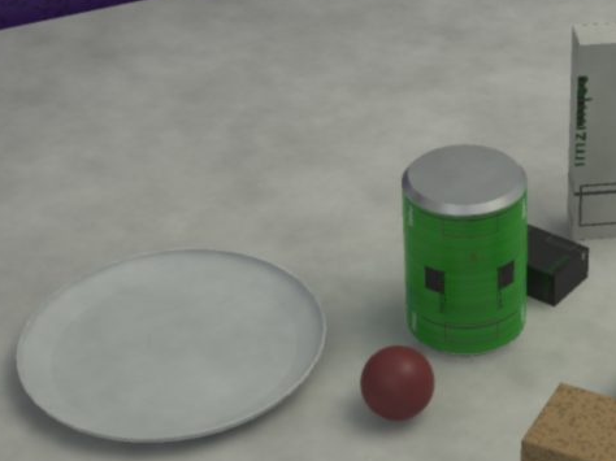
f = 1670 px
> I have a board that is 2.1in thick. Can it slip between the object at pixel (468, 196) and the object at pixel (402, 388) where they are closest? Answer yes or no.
No
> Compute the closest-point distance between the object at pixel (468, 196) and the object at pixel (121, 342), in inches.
2.0
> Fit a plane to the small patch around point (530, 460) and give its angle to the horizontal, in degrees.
90
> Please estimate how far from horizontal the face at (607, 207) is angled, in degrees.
90
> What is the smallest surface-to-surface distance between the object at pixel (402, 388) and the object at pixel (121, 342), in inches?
1.4
